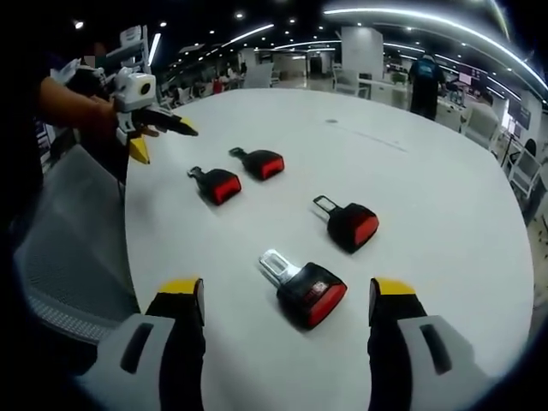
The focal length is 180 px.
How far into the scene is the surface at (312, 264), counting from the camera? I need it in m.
0.157

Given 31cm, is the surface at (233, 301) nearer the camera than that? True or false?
True.

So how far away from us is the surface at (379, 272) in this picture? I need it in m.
0.160

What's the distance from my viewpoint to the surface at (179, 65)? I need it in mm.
3986

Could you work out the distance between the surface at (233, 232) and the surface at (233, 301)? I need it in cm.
9.1

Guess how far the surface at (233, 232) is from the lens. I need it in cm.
22.3

